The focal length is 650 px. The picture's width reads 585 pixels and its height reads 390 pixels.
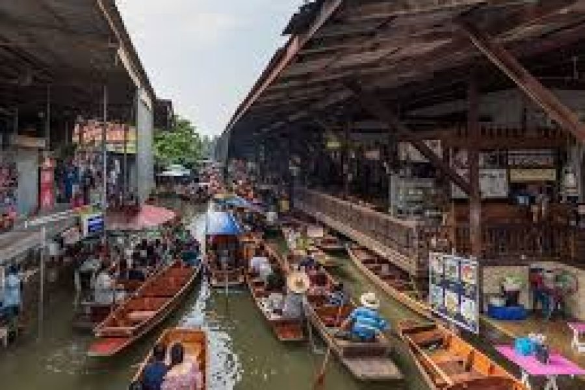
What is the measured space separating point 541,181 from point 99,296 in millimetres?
10741

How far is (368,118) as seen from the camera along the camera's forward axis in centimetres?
2692

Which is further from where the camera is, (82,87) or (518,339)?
(82,87)

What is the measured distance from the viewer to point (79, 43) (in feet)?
36.8

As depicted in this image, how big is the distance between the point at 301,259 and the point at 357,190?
30.0ft

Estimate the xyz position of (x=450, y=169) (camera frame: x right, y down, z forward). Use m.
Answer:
(3.40, -0.55, 14.07)

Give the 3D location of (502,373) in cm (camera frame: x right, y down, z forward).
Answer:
(330, 281, 1028)

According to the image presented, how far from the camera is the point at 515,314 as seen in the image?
44.0ft

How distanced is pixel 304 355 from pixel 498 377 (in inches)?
192

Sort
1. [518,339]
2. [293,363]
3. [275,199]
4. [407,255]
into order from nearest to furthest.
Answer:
[518,339], [293,363], [407,255], [275,199]

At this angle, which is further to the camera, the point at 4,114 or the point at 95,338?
the point at 4,114

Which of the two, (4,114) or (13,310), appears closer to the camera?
(13,310)

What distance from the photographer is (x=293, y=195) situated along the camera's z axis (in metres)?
39.5

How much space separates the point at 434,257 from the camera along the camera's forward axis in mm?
14148

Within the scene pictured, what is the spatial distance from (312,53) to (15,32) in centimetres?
489

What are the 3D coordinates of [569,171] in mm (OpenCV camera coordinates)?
(6170, -515, 14570)

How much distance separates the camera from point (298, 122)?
3017 cm

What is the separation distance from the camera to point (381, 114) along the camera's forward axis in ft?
50.2

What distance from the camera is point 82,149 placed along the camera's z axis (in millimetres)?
31719

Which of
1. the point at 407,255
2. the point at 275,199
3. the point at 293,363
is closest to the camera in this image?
the point at 293,363

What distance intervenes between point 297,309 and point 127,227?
5.87 meters

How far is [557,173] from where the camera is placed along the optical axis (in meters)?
14.7

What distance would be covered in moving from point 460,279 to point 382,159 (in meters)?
9.70
